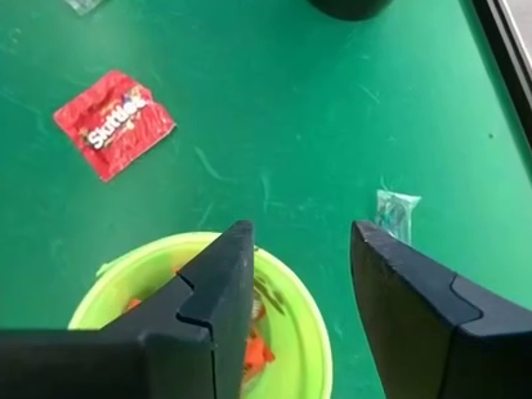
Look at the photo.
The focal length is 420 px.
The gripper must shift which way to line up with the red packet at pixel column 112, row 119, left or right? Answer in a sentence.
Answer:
To line up with the red packet at pixel column 112, row 119, the gripper must shift left.
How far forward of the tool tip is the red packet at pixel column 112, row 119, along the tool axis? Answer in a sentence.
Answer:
To be level with the red packet at pixel column 112, row 119, the gripper must still advance 256 millimetres.
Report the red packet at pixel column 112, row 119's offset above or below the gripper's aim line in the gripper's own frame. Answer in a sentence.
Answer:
The gripper's vertical error to the red packet at pixel column 112, row 119, expressed in its own frame, is 26 millimetres down.
